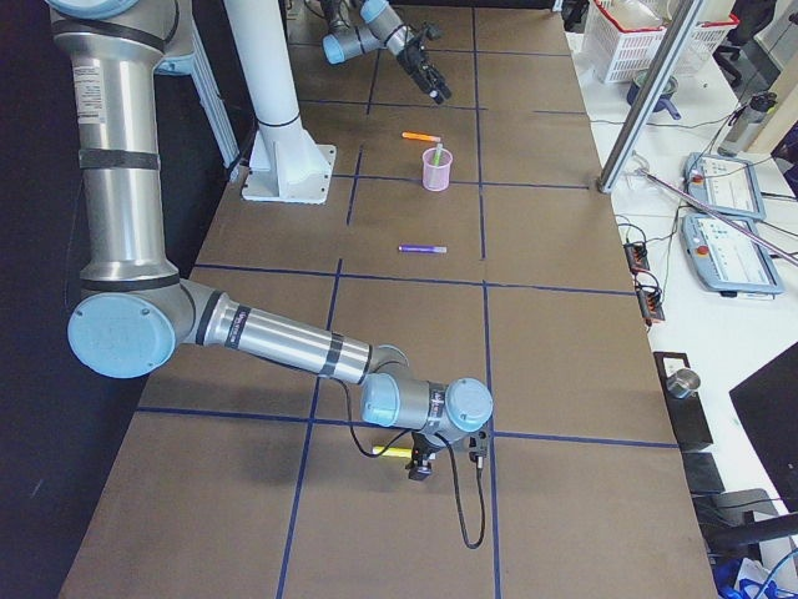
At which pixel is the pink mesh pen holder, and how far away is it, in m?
(435, 170), 1.411 m
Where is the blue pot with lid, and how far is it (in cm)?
(665, 104), 176.1 cm
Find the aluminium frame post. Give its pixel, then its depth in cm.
(680, 24), 102.7 cm
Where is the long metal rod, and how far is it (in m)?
(660, 182), 1.590 m
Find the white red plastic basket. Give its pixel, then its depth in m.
(624, 39), 1.804 m
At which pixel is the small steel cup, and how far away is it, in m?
(681, 384), 1.077 m
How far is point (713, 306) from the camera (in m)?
1.318
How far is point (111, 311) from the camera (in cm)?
55.6
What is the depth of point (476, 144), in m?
1.577
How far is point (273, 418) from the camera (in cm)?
102.6
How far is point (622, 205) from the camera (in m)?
1.553
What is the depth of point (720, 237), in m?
1.448
